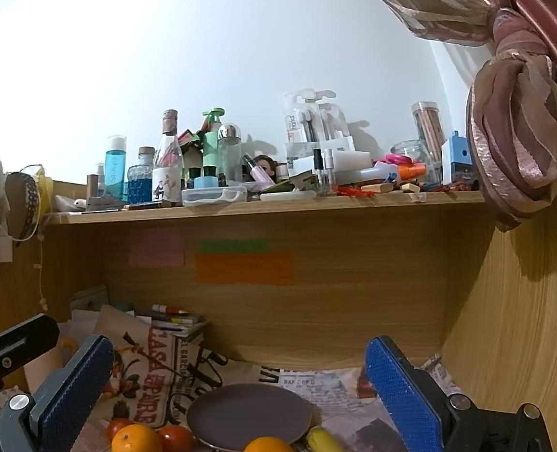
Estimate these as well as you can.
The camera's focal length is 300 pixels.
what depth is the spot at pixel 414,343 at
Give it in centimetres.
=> 53.3 centimeters
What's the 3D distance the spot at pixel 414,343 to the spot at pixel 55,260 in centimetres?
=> 76.1 centimeters
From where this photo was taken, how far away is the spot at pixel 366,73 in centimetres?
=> 57.6 centimeters
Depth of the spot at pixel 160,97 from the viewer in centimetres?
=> 65.0 centimeters
